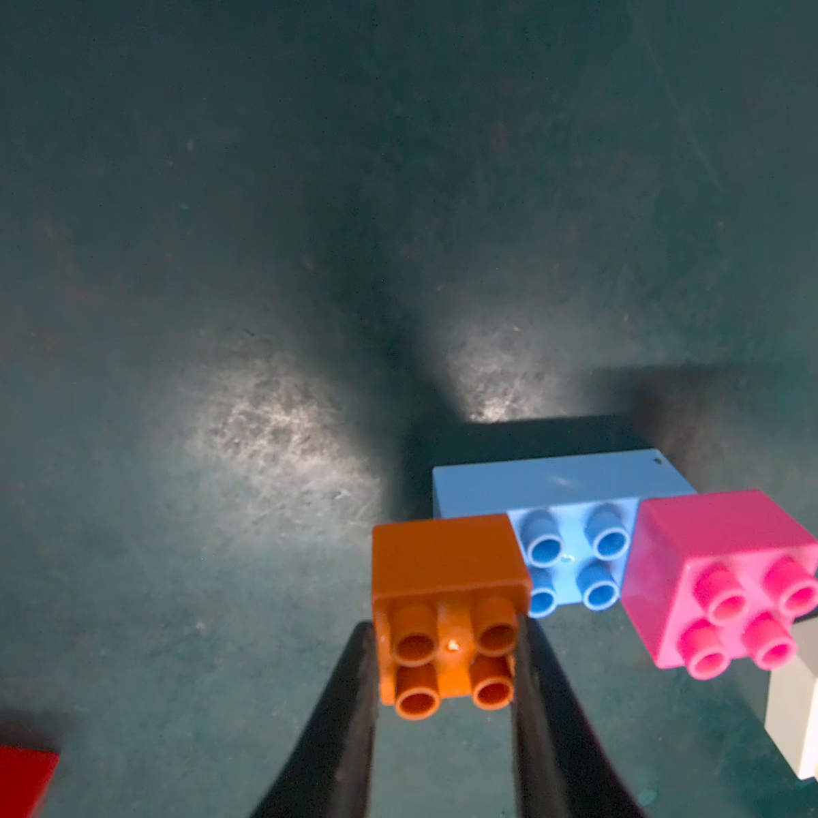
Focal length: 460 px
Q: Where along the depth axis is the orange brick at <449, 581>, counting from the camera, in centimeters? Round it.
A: Roughly 8cm.
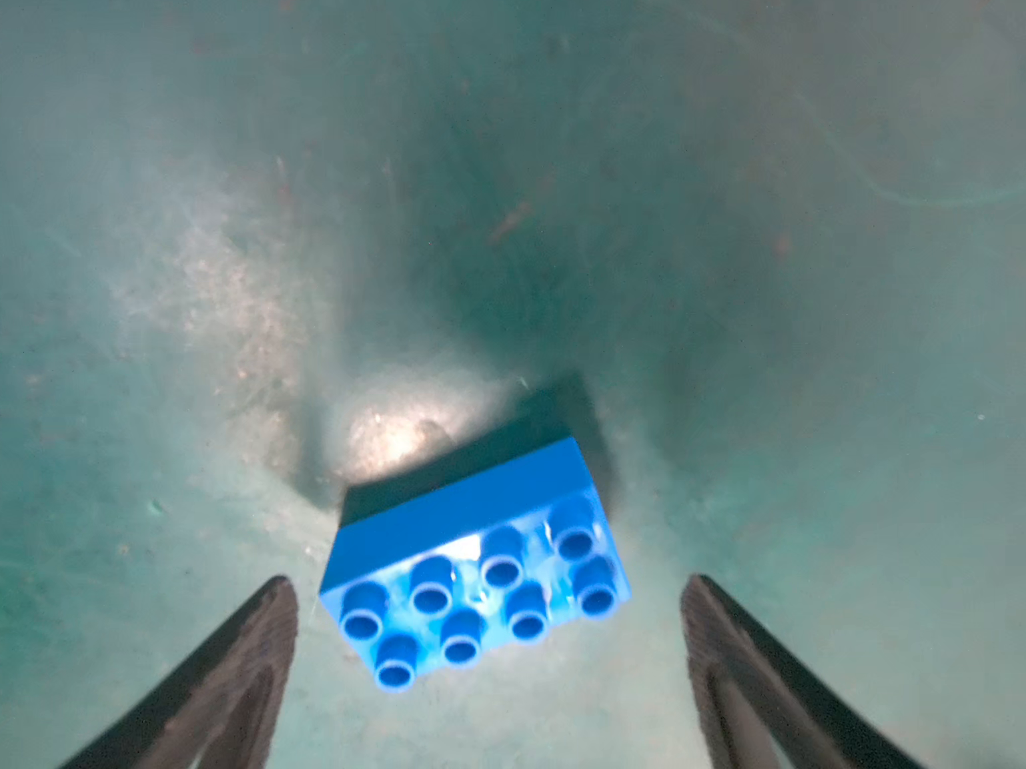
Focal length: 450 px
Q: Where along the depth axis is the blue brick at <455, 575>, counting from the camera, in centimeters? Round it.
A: Roughly 9cm.
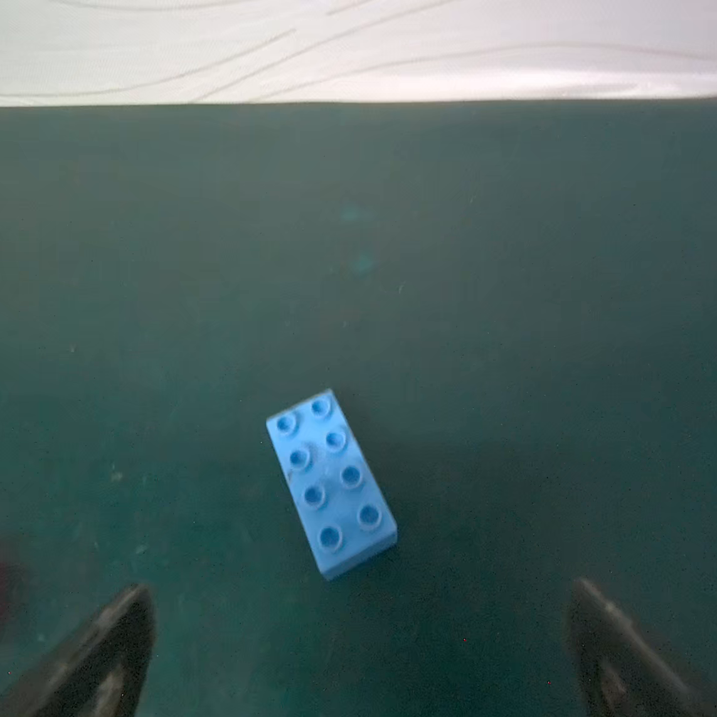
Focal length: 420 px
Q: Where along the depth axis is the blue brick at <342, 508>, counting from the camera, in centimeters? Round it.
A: Roughly 17cm.
